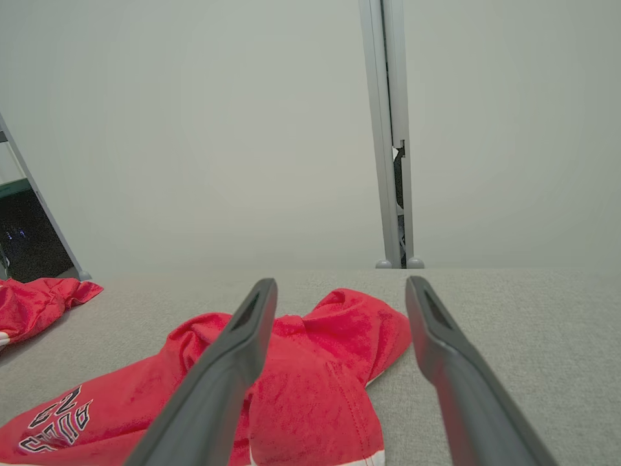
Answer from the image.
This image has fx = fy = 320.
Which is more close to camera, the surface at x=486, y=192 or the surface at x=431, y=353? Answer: the surface at x=431, y=353
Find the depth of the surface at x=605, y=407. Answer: 20.2 cm
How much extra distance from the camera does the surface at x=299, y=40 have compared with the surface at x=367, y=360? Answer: 35.5 cm
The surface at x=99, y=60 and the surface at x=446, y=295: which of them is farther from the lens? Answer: the surface at x=99, y=60
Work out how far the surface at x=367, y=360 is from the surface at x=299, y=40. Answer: 58.6 cm
